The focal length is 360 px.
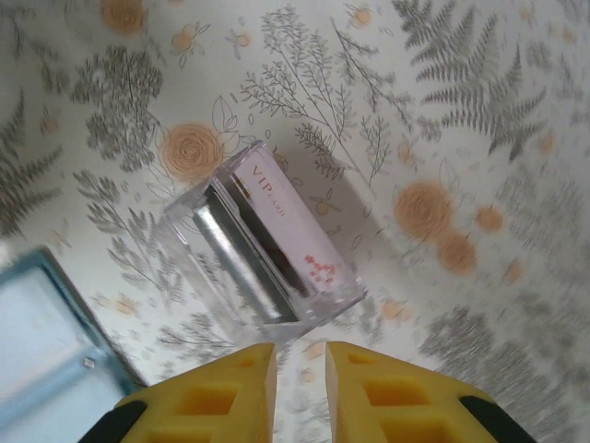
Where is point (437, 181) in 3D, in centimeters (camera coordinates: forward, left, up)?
(27.3, -10.6, 3.0)

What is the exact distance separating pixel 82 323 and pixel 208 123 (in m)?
0.15

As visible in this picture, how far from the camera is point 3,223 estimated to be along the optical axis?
0.740ft

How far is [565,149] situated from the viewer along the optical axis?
0.958 ft

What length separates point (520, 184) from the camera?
28.4cm

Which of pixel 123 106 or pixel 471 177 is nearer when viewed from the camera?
pixel 123 106

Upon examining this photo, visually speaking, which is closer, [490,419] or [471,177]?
[490,419]

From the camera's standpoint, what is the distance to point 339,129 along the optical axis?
26.3 centimetres

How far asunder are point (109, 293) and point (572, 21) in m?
0.42

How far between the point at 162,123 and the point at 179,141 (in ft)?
0.06

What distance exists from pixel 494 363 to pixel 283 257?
19.4 cm

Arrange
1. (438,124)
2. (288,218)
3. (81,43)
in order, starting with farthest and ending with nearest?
(438,124) > (81,43) > (288,218)

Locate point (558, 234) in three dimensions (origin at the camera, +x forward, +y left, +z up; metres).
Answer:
(0.288, -0.210, -0.011)

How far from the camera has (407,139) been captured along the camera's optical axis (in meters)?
0.27

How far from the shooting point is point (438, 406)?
0.06 metres

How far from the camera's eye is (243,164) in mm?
199

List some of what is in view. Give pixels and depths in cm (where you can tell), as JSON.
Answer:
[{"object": "clear plastic tray", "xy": [212, 277]}, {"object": "pinkish-white credit card", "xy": [288, 232], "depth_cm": 20.2}, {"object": "holder", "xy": [243, 262]}]

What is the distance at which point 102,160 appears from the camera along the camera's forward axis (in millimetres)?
237
